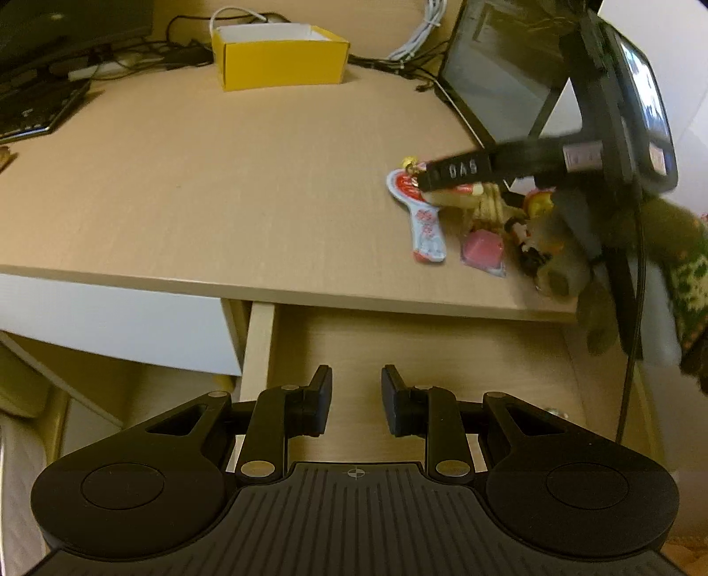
How far into the scene is the point at (121,398), counting from the camera?
Answer:
Around 74.0cm
Which one is less deep in the scene, the point at (114,190) or the drawer seen at (434,354)?
Answer:
The point at (114,190)
Depth of the point at (550,497) from the viewer?
Answer:
Around 4.6cm
Quick one: depth of the desk seen at (221,199)?
Answer:
Around 25.3cm
So is the point at (136,339) further from the camera than 46cm, would you say? (yes/no)
Answer:
No
Say which is more distant from the camera: the point at (228,352) or the point at (153,294).
Answer:
The point at (228,352)
How far away does the point at (189,441) sit from the point where this was shot?
Answer:
Around 6.5cm
How far is the point at (114,190) located from the desk seen at (221,199)?
Answer:
Around 11.5cm
